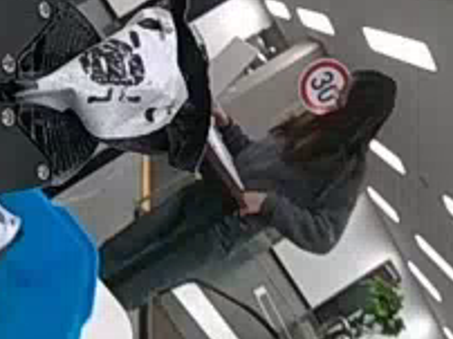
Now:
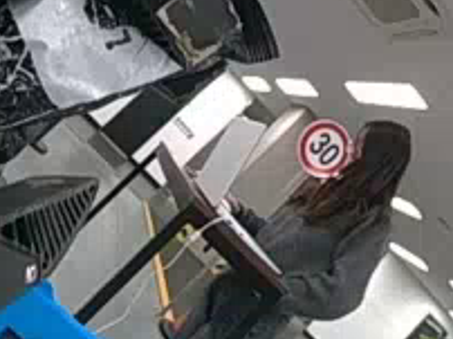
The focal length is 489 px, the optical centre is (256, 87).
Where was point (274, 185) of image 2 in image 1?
[272, 109]
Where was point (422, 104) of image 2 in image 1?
[431, 65]
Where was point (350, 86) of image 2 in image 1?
[367, 32]
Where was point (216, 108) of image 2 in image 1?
[232, 25]
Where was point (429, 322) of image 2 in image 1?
[387, 267]
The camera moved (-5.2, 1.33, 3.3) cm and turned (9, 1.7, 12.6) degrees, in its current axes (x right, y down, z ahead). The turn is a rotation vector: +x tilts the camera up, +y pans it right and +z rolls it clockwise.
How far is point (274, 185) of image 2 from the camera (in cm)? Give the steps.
Same point in image 1: (272, 109)
Lens distortion: small
Without the rotation = (272, 109) rotated by (-9, -1.7, -12.6) degrees = (271, 184)
Parallax in x = 271 - 274 = -3 px, too small to triangulate
Depth by eye ~ 656.9 cm
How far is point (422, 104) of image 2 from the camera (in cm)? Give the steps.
Same point in image 1: (431, 65)
Lens distortion: small
Without the rotation = (431, 65) rotated by (-9, -1.7, -12.6) degrees = (414, 105)
Parallax in x = 414 - 422 = -8 px, too small to triangulate
Depth by eye ~ 414.8 cm
